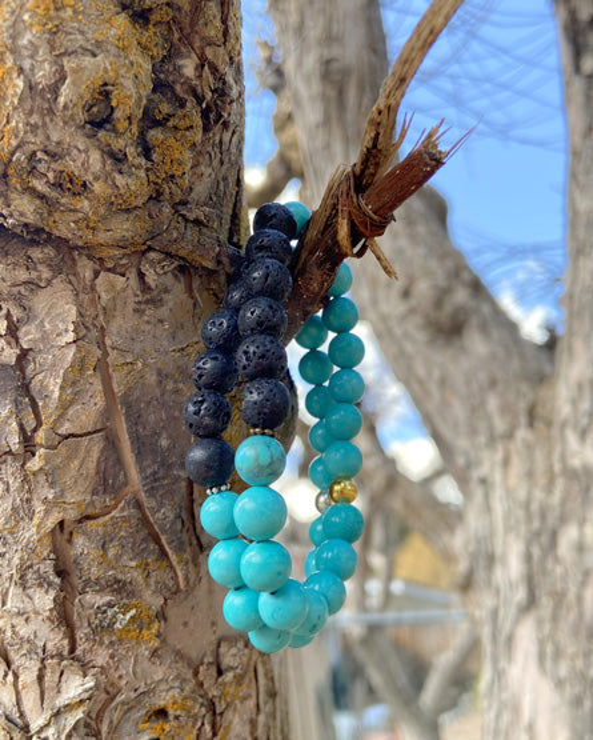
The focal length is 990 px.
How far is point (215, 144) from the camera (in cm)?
16.5
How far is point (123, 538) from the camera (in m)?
0.157
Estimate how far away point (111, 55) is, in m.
0.145
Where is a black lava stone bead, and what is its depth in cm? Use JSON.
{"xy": [265, 403], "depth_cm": 15.9}
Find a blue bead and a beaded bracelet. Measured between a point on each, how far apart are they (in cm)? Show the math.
Blue bead: pixel (260, 512), depth ≈ 15.7 cm
Beaded bracelet: pixel (264, 455), depth ≈ 15.6 cm
Gap across the image ≈ 0.9 cm
Depth gap = 15.7 − 15.6 = 0.1 cm
Total distance = √(gap across the image² + depth gap²) = √(0.9² + 0.1²) = 0.9 cm
